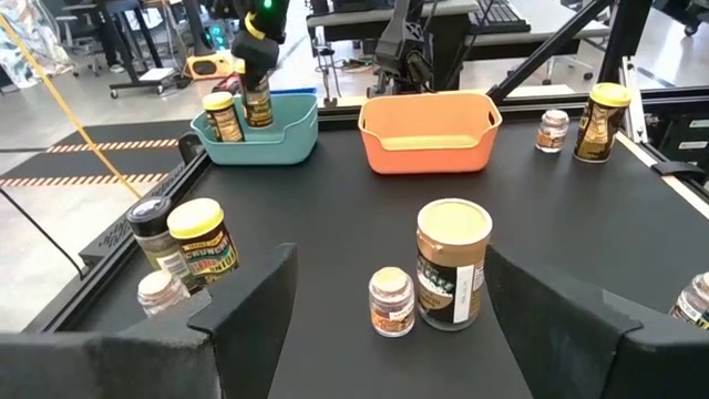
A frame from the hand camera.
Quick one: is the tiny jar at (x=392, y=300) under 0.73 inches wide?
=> No
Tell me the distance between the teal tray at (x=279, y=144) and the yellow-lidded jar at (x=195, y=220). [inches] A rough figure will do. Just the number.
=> 11
